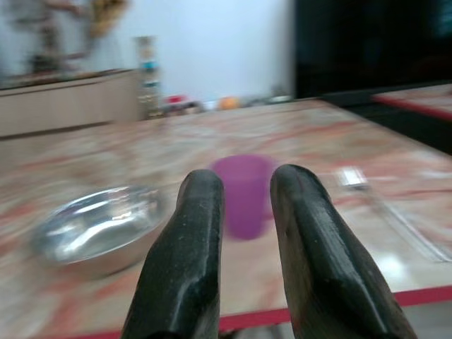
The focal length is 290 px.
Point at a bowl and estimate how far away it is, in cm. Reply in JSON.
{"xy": [99, 226], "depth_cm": 33.3}
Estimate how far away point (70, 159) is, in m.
0.74
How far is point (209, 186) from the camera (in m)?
0.09
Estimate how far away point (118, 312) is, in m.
0.24
